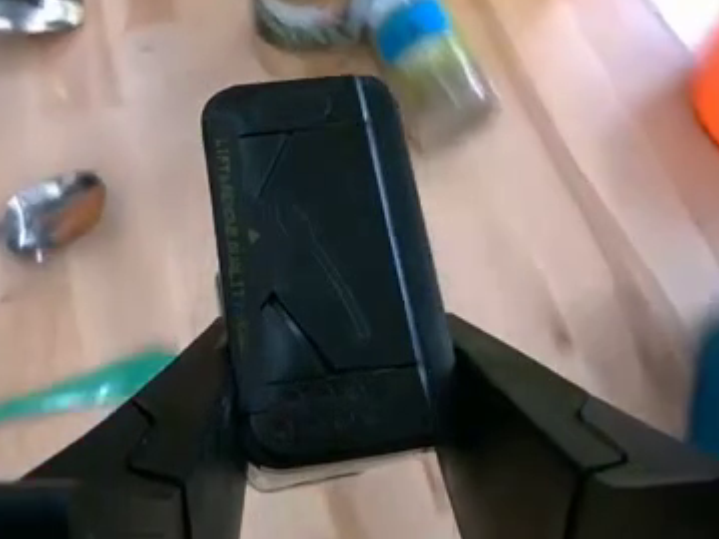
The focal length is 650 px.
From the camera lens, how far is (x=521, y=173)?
34.9 centimetres

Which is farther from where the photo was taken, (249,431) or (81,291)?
(81,291)

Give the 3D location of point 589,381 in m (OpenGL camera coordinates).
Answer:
(0.104, -0.051, -0.315)

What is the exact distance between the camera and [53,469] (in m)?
0.059

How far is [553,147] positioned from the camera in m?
0.357

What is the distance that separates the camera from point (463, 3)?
0.384 m

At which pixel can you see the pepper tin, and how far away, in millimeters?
(323, 285), 89 millimeters

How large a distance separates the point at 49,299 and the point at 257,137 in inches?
9.51

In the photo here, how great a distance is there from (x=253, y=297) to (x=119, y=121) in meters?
0.280

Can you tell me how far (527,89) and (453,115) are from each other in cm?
7.6

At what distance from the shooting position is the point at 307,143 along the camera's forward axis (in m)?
0.095

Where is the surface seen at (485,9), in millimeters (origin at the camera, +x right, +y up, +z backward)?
(73, 152, -385)

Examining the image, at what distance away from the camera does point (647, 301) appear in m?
0.333

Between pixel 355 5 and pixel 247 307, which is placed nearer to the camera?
pixel 247 307

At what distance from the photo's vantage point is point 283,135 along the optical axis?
0.094 m

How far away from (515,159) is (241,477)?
294 millimetres

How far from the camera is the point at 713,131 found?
1.193 ft
